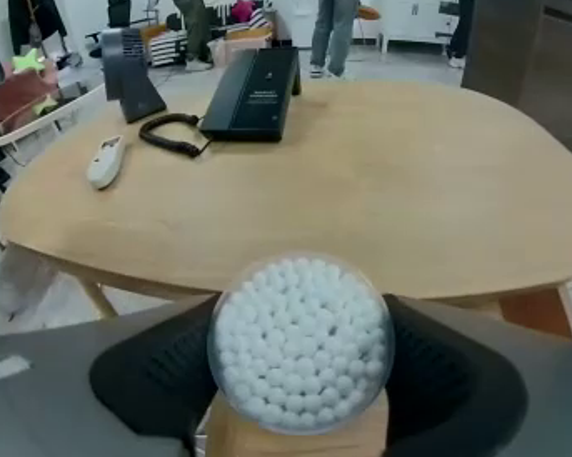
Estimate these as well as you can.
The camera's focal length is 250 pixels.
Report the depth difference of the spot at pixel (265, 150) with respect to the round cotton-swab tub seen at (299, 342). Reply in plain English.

It's 0.244 meters farther away.

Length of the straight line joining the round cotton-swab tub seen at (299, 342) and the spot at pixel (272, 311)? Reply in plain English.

It's about 0.014 meters.

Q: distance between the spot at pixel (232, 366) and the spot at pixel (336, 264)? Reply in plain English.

roughly 0.049 meters

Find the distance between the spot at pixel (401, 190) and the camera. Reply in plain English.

Looks like 0.251 meters.

